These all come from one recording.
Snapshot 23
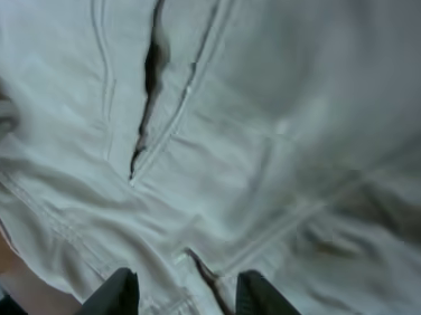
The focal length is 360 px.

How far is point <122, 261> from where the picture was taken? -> around 0.180m
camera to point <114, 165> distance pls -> around 0.162m
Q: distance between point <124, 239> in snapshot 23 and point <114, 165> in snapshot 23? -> around 0.039m
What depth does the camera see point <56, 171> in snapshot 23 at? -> around 0.188m
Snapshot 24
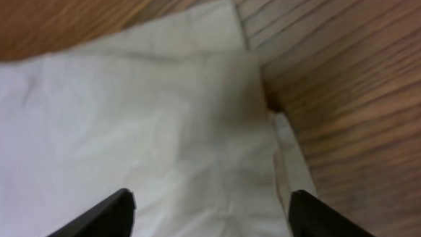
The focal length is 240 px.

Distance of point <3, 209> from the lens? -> around 0.226m
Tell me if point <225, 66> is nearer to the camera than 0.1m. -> no
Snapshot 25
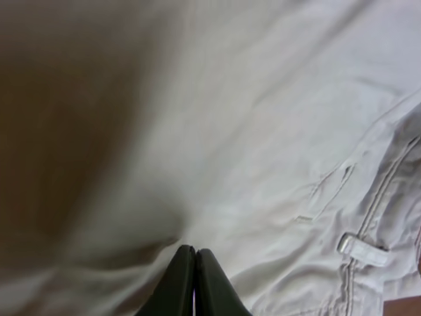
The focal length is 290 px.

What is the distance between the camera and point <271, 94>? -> around 0.128m
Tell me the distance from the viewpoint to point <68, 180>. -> around 0.098m
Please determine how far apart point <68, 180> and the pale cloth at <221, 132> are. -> around 0.061m
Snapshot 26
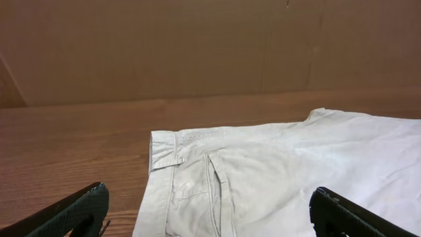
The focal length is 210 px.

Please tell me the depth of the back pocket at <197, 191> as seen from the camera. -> around 0.290m
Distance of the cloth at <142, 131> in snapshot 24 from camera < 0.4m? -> yes
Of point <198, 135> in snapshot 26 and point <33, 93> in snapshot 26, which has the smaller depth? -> point <198, 135> in snapshot 26
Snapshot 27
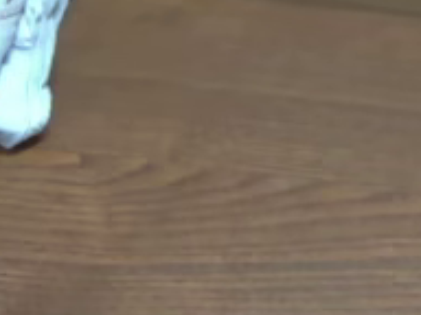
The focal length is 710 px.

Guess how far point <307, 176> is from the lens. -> around 0.411m
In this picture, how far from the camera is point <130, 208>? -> around 0.379m
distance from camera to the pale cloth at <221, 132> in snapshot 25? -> around 0.119m
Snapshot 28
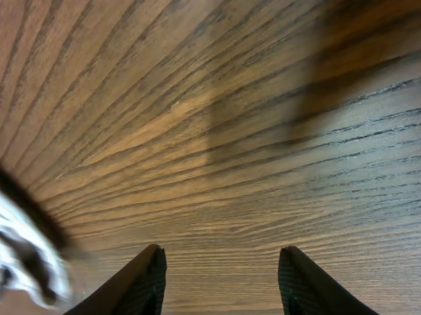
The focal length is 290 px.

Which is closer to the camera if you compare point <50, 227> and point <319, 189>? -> point <319, 189>
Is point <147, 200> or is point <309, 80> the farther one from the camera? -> point <147, 200>
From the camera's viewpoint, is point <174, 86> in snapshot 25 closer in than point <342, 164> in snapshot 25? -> yes
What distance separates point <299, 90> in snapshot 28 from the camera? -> around 0.088m
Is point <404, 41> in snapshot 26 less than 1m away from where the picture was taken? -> yes
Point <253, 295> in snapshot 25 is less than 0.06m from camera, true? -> no
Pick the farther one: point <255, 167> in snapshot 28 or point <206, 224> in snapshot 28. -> point <206, 224> in snapshot 28
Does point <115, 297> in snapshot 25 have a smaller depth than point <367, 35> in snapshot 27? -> yes
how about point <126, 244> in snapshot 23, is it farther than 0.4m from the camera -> no
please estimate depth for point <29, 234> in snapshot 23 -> around 0.211m
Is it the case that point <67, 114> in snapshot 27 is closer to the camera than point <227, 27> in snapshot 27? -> yes
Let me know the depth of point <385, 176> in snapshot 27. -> around 0.416m
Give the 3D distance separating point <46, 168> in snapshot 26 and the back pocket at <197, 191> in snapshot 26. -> around 0.279m
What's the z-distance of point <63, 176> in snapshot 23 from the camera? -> around 0.186m
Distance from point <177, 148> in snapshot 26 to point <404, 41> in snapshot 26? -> around 0.728m
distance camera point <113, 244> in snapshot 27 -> around 0.357m
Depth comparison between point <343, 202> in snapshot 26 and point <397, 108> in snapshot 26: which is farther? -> point <397, 108> in snapshot 26
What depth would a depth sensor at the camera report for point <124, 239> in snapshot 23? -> around 0.176m
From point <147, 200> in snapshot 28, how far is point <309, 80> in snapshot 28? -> around 0.115m
